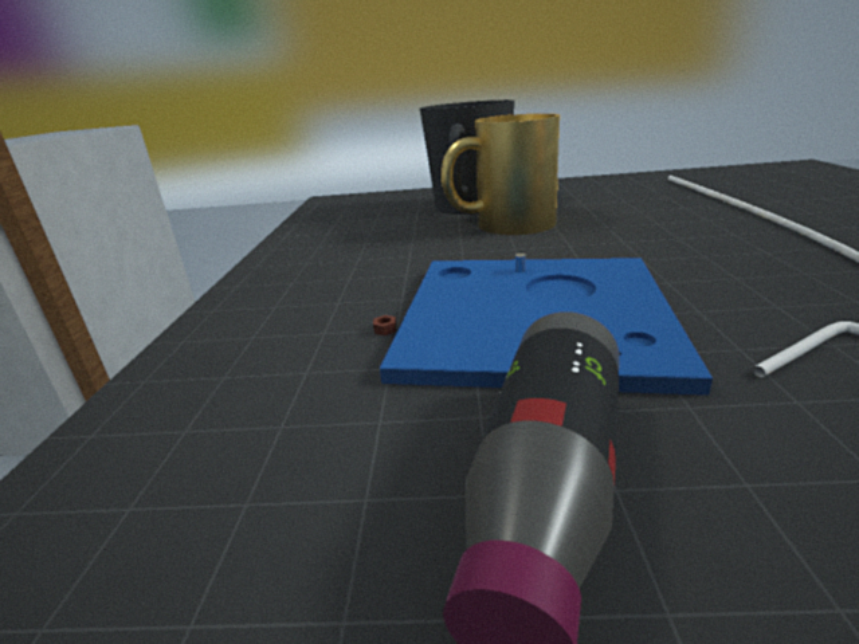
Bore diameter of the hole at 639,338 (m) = 0.015
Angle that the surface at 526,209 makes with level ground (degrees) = 90
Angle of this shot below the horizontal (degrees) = 27
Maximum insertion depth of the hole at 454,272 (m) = 0.005
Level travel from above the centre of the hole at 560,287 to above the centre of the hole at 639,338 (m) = 0.075
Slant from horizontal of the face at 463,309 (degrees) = 0
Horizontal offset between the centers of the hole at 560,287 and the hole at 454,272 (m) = 0.076
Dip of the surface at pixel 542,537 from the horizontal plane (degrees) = 28
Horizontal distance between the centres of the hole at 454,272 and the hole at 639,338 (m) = 0.141
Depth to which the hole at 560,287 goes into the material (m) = 0.004
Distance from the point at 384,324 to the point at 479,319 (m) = 0.056
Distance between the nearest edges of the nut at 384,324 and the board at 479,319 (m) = 0.006
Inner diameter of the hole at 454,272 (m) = 0.023
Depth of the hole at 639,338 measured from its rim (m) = 0.003
